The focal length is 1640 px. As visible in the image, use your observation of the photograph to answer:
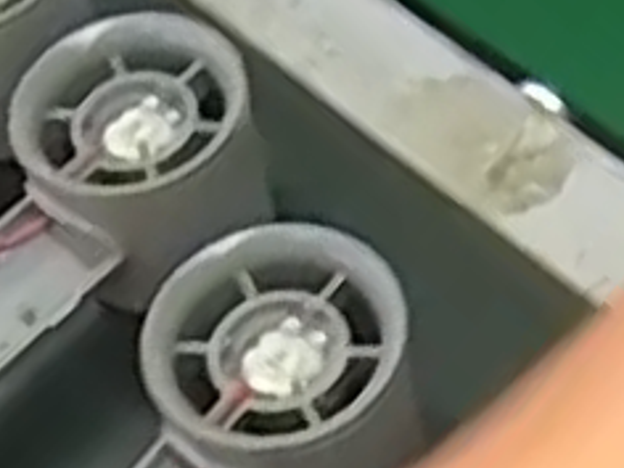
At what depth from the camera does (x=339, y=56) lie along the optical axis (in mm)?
483

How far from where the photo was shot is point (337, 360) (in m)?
0.363

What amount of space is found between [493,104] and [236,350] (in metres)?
0.129

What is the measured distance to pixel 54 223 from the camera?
412 mm

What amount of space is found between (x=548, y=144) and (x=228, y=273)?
4.45 inches

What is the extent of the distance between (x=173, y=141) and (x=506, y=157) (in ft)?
0.312

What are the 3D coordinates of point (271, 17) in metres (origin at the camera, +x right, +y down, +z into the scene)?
(-0.012, -0.066, 0.498)

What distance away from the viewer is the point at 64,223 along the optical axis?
408 mm

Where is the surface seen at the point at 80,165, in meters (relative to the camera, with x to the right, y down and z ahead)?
(-0.056, -0.017, 0.404)

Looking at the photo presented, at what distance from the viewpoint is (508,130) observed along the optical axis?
452 millimetres

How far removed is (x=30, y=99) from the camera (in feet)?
1.351

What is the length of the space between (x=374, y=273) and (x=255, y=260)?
30 millimetres

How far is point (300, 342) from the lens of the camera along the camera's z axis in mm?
369

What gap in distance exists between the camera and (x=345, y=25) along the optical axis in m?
0.489

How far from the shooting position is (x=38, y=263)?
1.350ft

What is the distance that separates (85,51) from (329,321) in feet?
0.330

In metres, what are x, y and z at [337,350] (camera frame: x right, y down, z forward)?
(0.006, 0.026, 0.365)
